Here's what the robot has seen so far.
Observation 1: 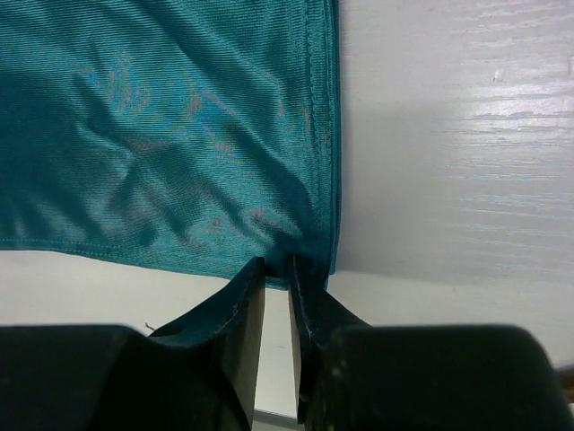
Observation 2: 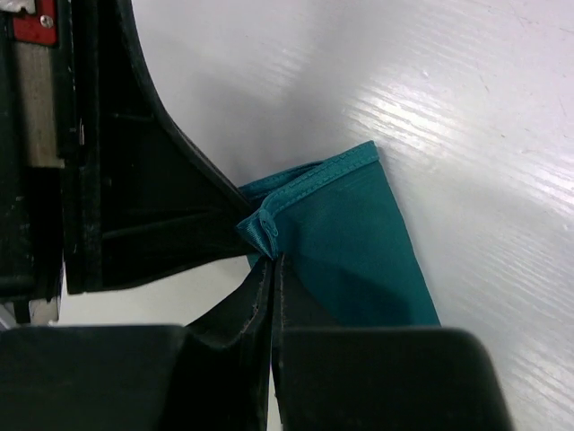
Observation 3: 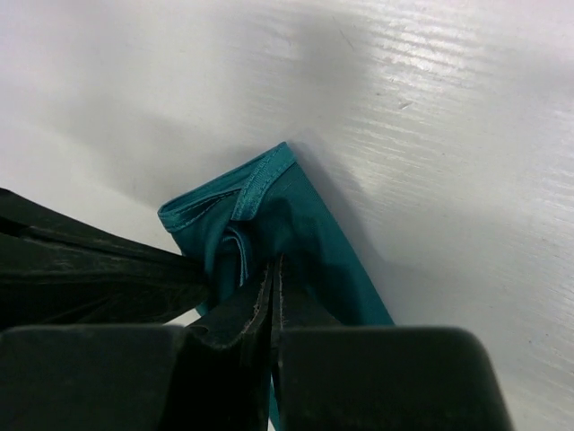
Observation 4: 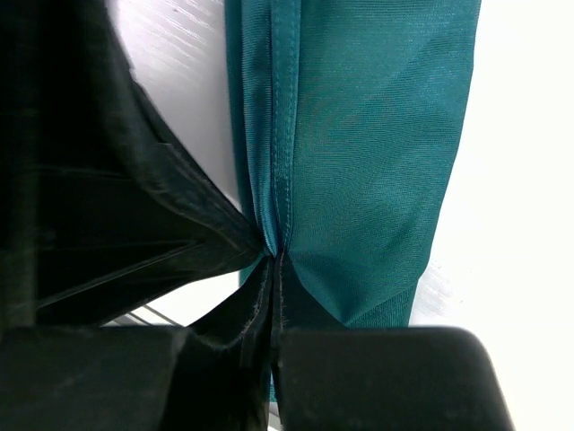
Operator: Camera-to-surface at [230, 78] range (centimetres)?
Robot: 14.2 cm
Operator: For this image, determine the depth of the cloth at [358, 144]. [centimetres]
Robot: 13.9 cm
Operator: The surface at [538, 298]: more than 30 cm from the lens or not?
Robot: No
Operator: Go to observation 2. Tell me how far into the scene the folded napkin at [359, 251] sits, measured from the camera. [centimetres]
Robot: 15.1 cm
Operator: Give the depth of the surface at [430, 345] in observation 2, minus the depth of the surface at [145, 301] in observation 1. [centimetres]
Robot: -16.9 cm
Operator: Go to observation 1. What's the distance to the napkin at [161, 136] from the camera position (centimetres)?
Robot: 13.6 cm
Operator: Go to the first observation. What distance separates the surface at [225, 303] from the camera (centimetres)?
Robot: 9.3 cm
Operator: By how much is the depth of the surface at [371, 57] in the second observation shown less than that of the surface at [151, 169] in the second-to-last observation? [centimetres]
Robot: 3.5 cm
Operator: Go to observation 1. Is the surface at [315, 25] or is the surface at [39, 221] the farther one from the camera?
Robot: The surface at [39, 221]
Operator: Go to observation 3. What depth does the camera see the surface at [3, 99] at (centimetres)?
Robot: 26.2 cm
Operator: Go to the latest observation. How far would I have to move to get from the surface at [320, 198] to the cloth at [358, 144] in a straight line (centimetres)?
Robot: 2.7 cm
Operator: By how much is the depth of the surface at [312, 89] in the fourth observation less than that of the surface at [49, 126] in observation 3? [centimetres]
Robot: 10.1 cm
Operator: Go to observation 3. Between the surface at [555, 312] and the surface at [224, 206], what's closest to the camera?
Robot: The surface at [555, 312]
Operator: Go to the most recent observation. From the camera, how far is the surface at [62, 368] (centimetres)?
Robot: 3.2 cm
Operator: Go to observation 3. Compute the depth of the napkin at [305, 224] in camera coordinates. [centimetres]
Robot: 13.9 cm
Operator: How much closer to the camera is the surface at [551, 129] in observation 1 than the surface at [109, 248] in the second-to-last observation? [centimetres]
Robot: 2.3 cm
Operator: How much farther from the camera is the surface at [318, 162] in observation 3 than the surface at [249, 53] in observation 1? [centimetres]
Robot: 3.1 cm
